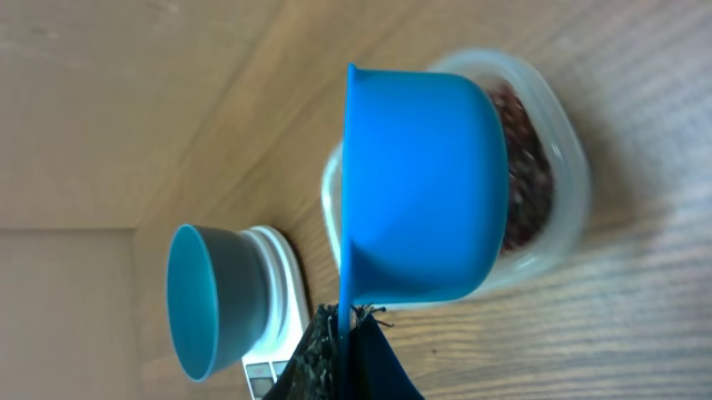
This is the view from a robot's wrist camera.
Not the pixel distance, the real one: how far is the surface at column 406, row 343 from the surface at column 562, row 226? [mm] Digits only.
189
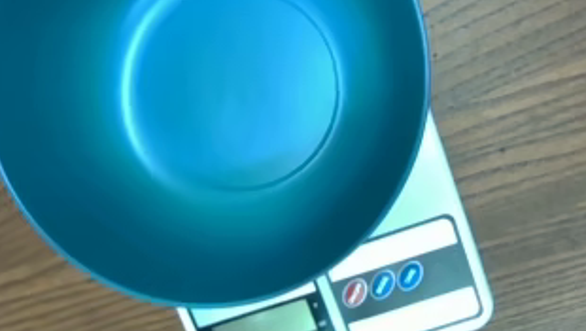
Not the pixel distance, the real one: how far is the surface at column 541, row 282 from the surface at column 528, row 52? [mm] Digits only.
117
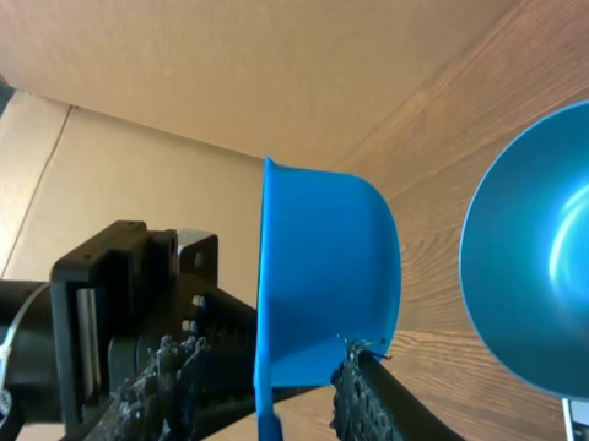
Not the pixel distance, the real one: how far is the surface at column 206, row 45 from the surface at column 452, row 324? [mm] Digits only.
524
